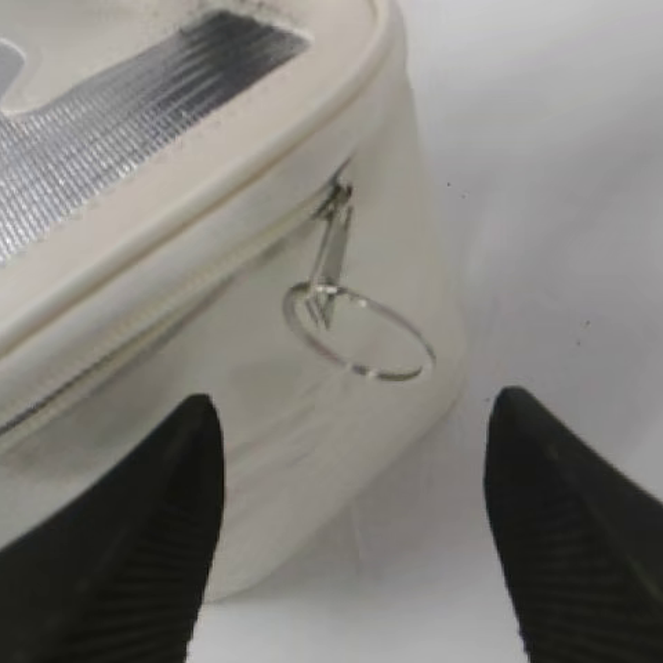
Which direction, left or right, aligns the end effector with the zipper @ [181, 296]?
left
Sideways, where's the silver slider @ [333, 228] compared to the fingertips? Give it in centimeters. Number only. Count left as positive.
0.4
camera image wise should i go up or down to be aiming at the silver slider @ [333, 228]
up
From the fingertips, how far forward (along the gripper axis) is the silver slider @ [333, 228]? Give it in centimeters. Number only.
3.2
